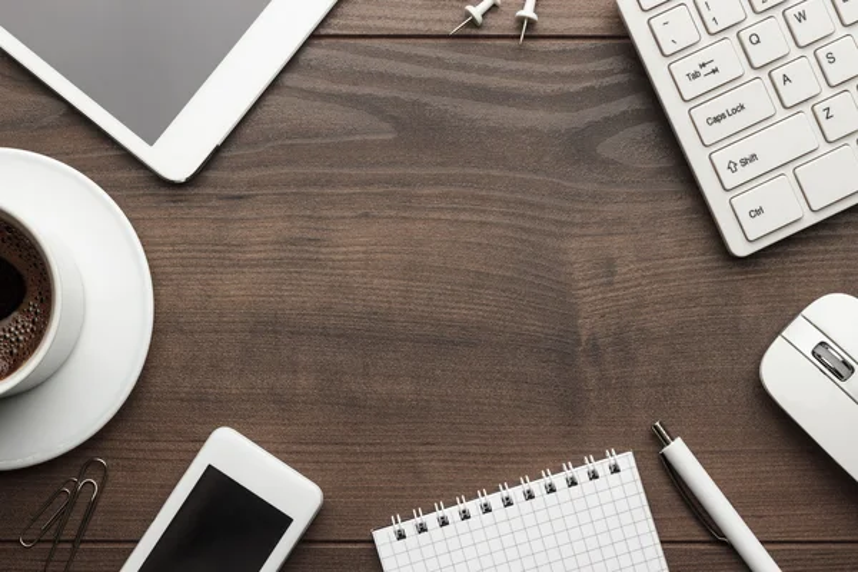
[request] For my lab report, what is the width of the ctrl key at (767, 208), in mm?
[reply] 22 mm
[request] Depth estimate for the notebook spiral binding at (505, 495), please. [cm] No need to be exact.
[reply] 47 cm
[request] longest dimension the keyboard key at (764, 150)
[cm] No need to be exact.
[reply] 4 cm
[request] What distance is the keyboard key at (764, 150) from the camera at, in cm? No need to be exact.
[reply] 46 cm
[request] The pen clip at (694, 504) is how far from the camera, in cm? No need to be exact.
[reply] 47 cm
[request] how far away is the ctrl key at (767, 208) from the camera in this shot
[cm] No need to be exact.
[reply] 46 cm
